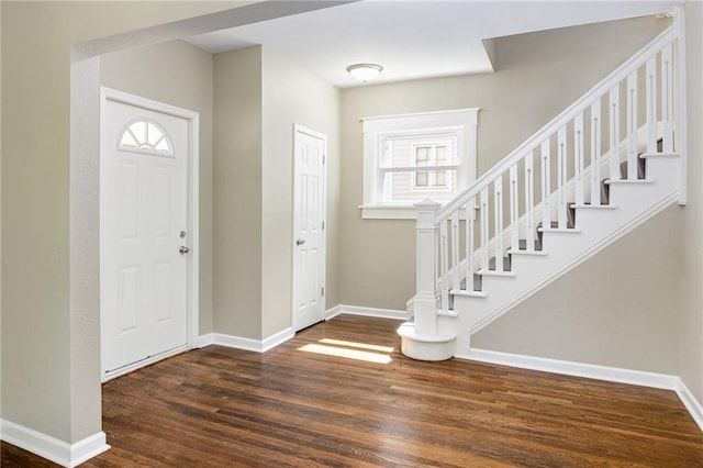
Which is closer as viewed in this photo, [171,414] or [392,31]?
[171,414]

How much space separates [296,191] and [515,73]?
8.32 feet

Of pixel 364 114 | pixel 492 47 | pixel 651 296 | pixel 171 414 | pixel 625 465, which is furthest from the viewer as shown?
pixel 364 114

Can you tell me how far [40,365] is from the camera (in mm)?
2162

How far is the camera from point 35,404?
2.18 meters

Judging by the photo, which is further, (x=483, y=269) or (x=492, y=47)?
(x=492, y=47)

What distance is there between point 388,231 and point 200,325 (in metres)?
2.28

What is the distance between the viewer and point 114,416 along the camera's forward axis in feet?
8.23

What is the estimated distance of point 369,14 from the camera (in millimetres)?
3133

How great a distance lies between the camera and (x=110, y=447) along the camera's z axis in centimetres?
219

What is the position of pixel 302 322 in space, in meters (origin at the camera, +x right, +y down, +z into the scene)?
(-0.50, 0.91, 4.40)

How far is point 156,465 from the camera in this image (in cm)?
204

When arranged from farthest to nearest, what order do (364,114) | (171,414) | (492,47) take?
(364,114)
(492,47)
(171,414)

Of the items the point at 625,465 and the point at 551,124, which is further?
the point at 551,124

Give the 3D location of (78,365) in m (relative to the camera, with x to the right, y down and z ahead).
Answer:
(-1.34, 0.65, 2.10)

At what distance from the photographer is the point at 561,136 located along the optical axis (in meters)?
3.29

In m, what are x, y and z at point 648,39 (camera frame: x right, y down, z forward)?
(2.71, -1.78, 3.88)

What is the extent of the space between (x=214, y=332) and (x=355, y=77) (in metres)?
2.79

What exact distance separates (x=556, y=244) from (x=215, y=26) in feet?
9.09

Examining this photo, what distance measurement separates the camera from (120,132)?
3.13 m

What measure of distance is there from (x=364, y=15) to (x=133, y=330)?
2.96 metres

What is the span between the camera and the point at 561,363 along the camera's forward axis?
128 inches

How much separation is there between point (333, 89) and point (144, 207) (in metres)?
2.57
